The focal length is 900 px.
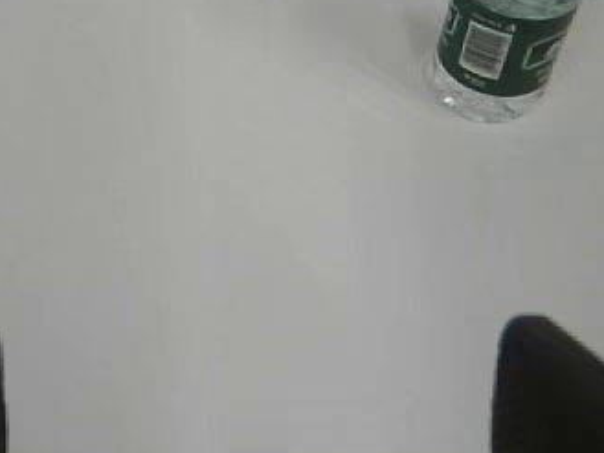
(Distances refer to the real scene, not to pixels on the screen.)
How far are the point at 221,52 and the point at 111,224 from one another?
0.426ft

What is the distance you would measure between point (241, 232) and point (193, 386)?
0.081 m

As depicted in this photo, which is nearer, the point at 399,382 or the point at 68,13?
the point at 399,382

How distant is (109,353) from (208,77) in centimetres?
17.1

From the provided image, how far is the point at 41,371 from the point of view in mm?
388

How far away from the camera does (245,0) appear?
0.530 meters

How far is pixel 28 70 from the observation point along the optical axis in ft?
1.599

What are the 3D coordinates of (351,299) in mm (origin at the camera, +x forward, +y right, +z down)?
(418, 22, 33)

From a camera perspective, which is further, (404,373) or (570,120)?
(570,120)

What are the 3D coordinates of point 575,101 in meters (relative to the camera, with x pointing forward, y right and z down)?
(0.496, 0.146, -0.068)

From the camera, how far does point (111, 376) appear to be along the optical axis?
1.276ft

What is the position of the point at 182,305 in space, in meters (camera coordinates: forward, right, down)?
(0.410, -0.054, 0.035)

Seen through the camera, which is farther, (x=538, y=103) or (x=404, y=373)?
(x=538, y=103)

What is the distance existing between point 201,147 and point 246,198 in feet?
0.131

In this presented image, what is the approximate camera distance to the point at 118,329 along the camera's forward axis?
1.318 ft

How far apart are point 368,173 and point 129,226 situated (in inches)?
4.83

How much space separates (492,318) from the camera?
41.7 cm

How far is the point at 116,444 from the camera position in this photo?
1.223 ft

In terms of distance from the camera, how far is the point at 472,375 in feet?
1.317

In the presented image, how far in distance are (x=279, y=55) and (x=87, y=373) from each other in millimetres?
212

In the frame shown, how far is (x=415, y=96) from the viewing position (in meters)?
0.492
